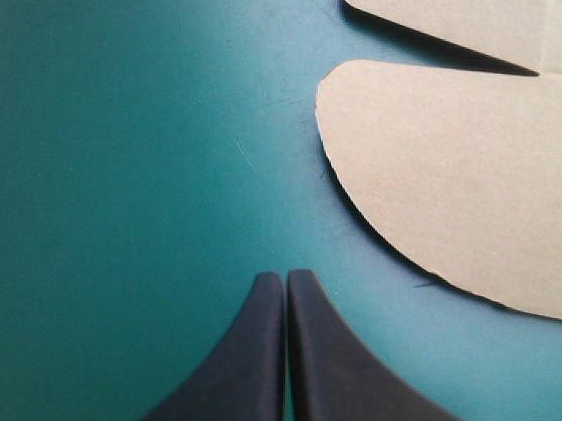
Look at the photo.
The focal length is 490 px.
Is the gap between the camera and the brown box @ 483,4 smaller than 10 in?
Yep.
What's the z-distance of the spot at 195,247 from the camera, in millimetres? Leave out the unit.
213
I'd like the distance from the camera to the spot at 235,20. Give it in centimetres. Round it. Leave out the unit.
24
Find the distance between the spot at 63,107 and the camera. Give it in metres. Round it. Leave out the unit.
0.24
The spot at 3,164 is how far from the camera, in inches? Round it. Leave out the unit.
9
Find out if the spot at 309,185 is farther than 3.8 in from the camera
Yep.
